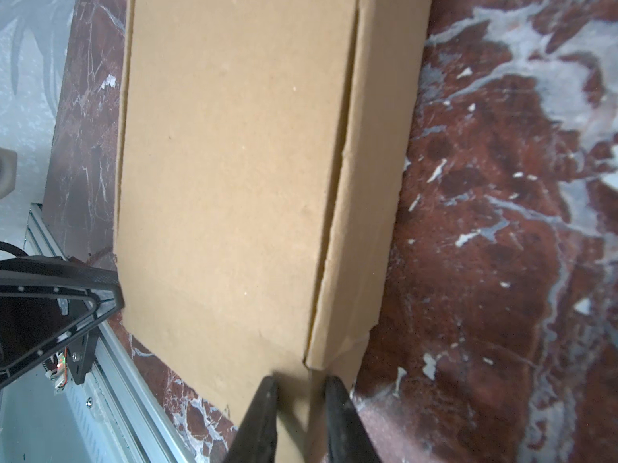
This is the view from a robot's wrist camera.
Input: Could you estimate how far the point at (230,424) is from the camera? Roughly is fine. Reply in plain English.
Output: 7 inches from the camera.
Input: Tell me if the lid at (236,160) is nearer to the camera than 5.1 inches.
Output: Yes.
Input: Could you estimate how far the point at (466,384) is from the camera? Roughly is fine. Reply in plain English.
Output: Estimated at 4 inches.
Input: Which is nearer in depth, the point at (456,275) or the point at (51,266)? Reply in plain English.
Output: Pretty sure it's the point at (456,275).
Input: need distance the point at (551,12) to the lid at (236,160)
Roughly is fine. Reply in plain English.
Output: Looks like 5 inches.
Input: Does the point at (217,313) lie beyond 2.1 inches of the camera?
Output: Yes.
